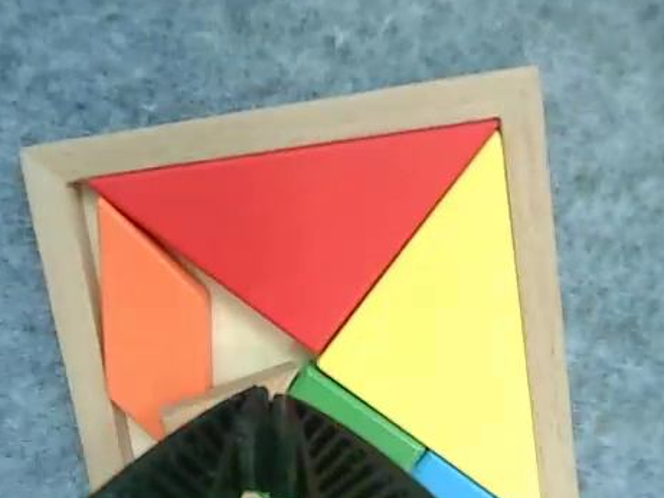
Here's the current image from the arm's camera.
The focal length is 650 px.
Estimate the camera's range to the orange parallelogram. Use a full sentence. It may not be in the frame, in which case answer "unknown".
Looking through the camera, the orange parallelogram is about 6.2 inches away.
Locate a large yellow triangle with one point. It may not be in the frame, in which case answer "unknown".
(x=455, y=330)
need distance the large red triangle at (x=297, y=220) to pixel (x=54, y=66)
Use a full sentence. It may not be in the frame, in which case answer "unknown".
A straight line from the large red triangle at (x=297, y=220) to pixel (x=54, y=66) would be 2.8 inches long.
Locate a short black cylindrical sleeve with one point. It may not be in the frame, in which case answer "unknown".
unknown
